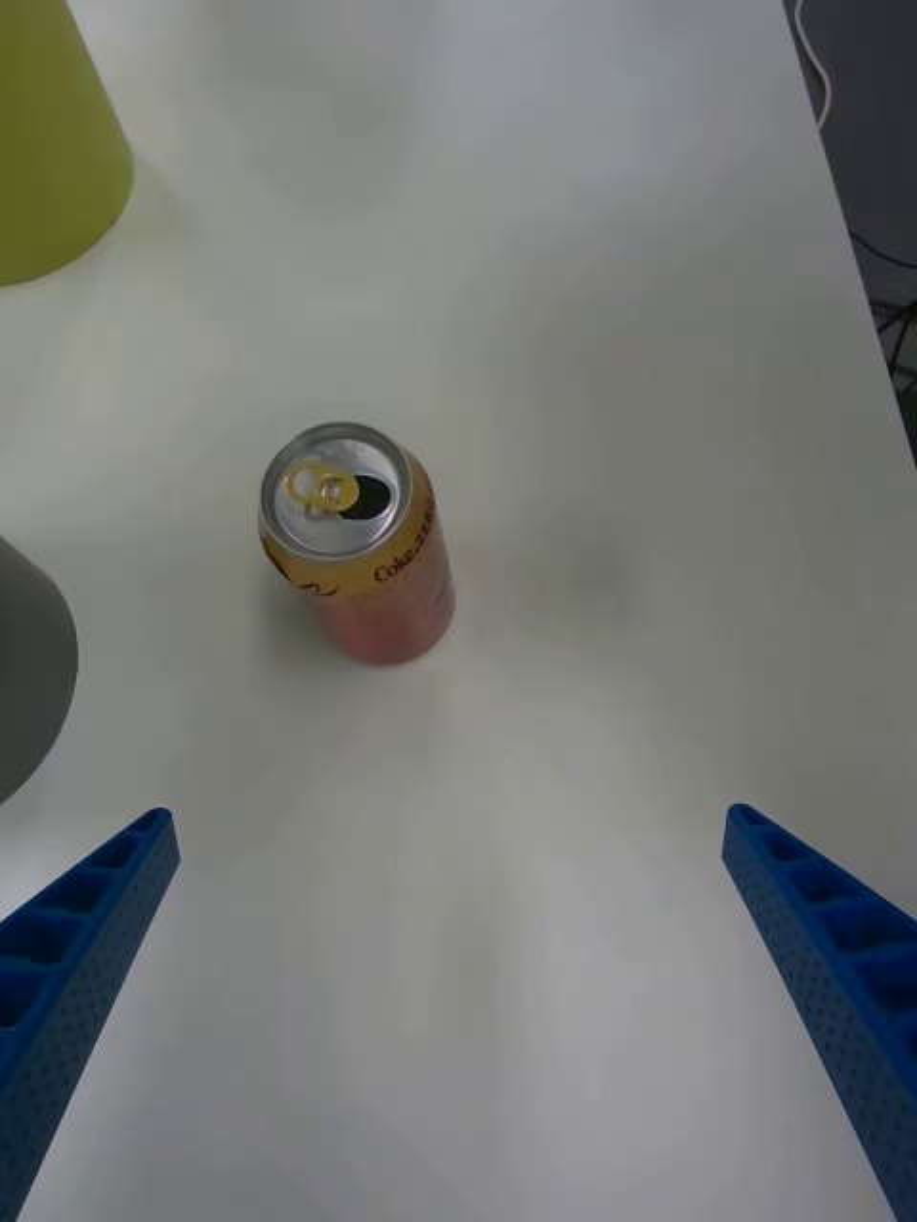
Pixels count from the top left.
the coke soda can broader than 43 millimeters Yep
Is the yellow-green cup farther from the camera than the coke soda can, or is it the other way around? The yellow-green cup
